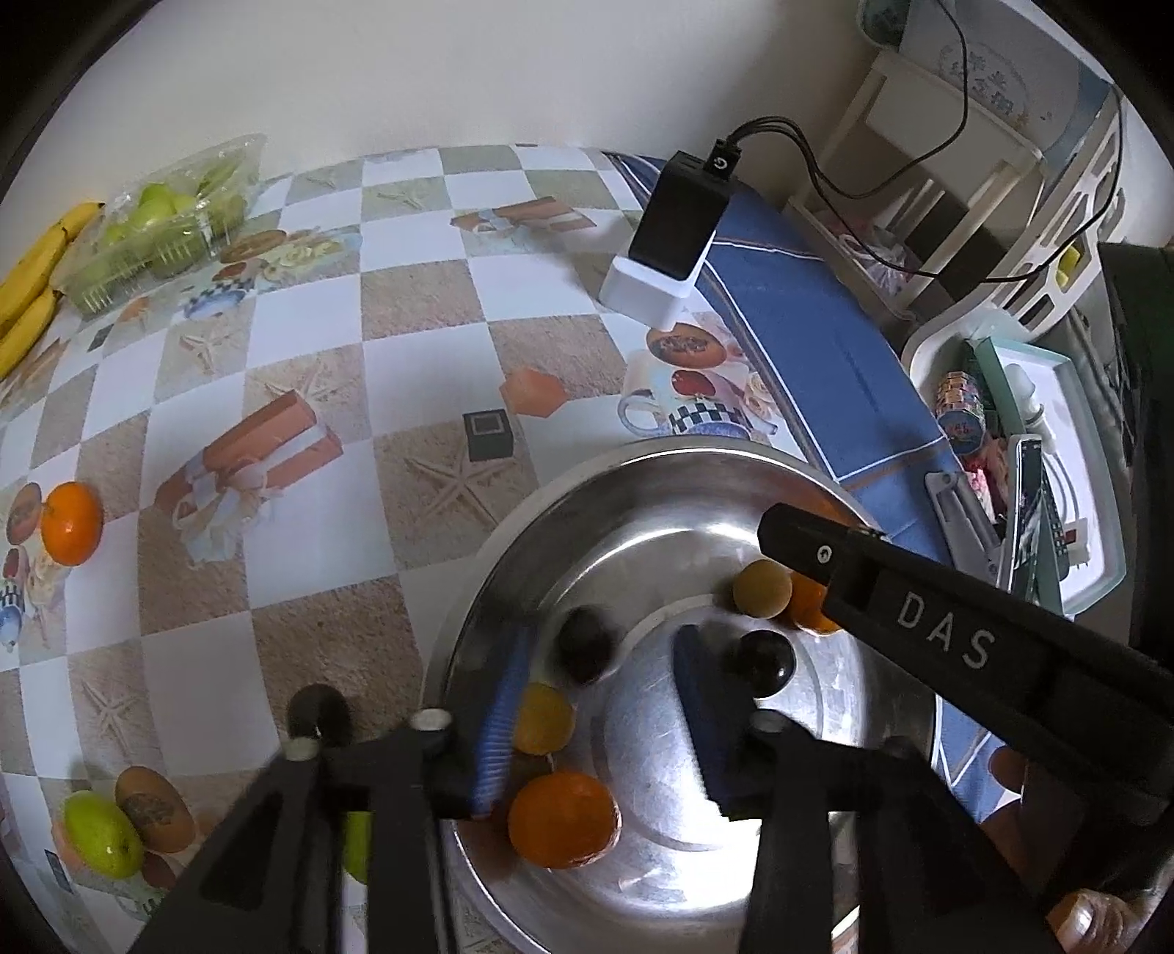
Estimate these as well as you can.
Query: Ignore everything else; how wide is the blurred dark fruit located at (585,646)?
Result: Approx. 0.9 inches.
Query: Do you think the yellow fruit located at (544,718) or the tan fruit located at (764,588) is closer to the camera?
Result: The yellow fruit.
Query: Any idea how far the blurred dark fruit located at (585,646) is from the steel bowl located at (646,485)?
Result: Approx. 2.7 inches.
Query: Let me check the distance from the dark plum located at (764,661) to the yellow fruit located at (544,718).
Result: Approx. 3.5 inches.
